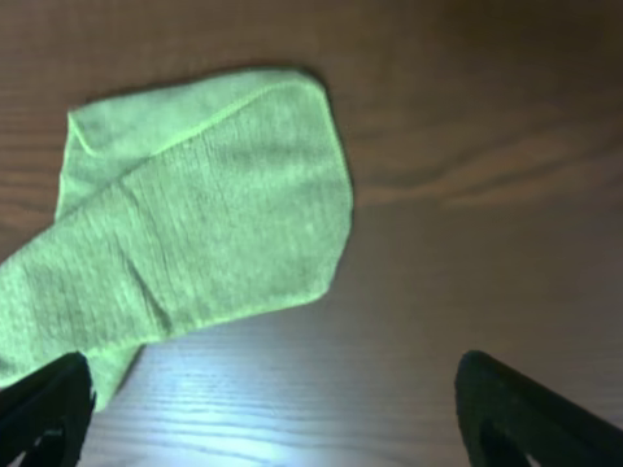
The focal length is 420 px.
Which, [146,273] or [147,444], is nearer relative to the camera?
[146,273]

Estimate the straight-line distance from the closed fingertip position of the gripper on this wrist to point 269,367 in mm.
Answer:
209

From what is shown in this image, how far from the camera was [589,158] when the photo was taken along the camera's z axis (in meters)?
0.27

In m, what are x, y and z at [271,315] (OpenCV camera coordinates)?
(-0.028, 0.057, 0.291)

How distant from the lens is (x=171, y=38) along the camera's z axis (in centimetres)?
27.9

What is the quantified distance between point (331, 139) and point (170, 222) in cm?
12.1

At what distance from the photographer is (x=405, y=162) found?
279 mm

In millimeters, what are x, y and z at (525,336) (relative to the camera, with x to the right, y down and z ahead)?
(135, 66, 284)

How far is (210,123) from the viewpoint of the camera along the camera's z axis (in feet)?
0.87

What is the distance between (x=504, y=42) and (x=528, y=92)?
3.5 centimetres

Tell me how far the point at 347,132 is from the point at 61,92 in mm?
207

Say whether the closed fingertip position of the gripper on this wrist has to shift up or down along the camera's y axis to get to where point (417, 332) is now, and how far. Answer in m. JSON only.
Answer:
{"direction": "down", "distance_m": 0.031}

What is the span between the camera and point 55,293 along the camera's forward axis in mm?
280

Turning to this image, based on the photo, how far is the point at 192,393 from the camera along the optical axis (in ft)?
0.98

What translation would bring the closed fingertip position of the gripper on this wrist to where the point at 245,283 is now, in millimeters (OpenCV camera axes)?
(-36, 0, 196)

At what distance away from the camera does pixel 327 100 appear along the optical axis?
0.910 feet

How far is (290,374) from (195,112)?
188 millimetres

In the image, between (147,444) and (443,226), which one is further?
(147,444)

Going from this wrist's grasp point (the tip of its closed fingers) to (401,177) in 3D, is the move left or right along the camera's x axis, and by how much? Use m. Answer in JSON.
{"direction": "right", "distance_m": 0.068}

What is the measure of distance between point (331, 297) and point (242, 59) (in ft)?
0.56

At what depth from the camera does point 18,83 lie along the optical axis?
11.31 inches

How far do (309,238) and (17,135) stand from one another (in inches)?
9.05

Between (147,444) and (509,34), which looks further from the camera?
(147,444)

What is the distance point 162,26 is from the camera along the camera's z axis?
0.28 metres

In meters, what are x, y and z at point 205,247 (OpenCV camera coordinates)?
(-0.073, 0.009, 0.283)
